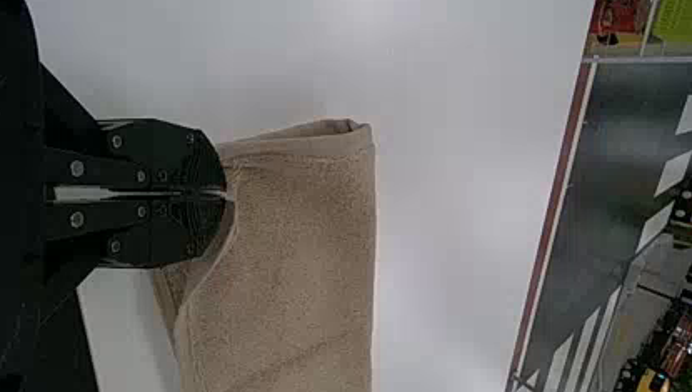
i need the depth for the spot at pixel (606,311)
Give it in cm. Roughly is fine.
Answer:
514 cm.
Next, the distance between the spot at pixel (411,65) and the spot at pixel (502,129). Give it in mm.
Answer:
181 mm.
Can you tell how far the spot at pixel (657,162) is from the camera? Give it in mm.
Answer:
4778 mm.
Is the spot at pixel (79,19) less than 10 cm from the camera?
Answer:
No.
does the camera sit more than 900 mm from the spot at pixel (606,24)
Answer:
Yes.
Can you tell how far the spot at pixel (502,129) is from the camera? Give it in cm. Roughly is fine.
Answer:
43 cm.
